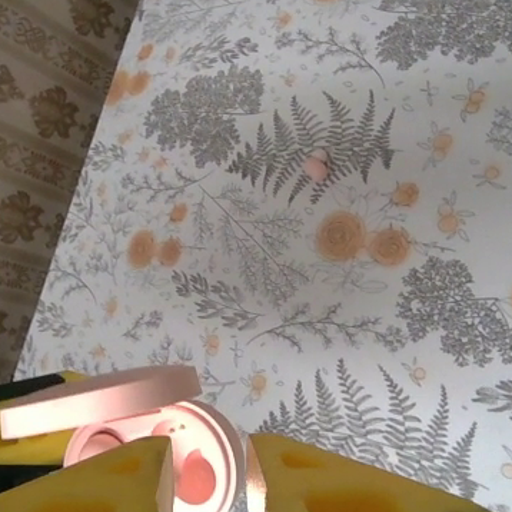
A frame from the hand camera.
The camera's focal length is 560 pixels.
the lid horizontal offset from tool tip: 1.8 cm left
